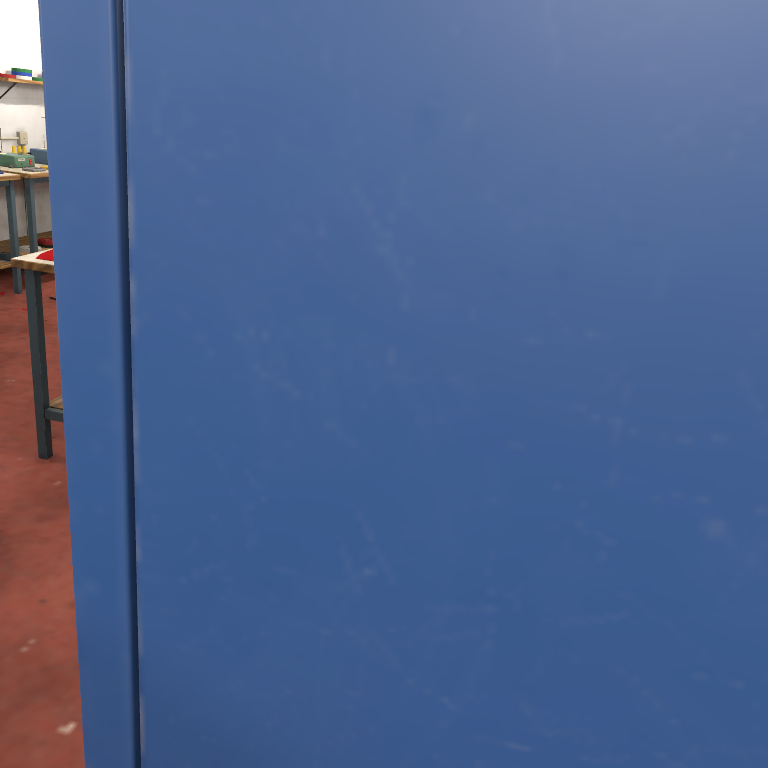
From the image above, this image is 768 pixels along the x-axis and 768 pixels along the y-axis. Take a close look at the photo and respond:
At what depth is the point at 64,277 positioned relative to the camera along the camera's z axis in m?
0.225

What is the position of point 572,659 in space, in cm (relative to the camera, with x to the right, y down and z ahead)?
(6.3, 9.2, 23.5)

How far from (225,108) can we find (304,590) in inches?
6.24

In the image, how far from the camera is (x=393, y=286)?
0.205 m

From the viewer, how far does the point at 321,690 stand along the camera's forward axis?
0.261 metres

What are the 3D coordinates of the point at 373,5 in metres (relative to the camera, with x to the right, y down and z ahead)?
(-0.003, -0.098, 0.182)

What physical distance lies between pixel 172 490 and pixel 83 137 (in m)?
0.117

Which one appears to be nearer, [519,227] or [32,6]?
[519,227]

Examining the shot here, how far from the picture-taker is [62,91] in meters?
0.205

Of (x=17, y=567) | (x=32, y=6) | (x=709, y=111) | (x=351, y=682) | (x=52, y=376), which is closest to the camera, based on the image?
(x=709, y=111)

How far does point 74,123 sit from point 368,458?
134 millimetres

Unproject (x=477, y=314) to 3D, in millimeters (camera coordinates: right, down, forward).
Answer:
(27, -20, 203)

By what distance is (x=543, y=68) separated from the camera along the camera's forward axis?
0.587 ft

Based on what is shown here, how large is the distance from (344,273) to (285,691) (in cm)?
16.1

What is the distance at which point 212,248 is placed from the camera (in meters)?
0.212

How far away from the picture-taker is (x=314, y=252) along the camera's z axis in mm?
206

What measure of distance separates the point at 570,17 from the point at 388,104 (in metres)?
0.050

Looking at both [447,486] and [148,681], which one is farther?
[148,681]

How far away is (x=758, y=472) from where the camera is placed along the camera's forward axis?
0.202 metres

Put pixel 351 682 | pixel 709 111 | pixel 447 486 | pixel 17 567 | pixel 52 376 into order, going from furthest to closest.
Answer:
pixel 52 376 → pixel 17 567 → pixel 351 682 → pixel 447 486 → pixel 709 111

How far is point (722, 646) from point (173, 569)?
0.187 m

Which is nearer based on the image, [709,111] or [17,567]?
[709,111]

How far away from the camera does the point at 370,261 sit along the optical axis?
0.204 m
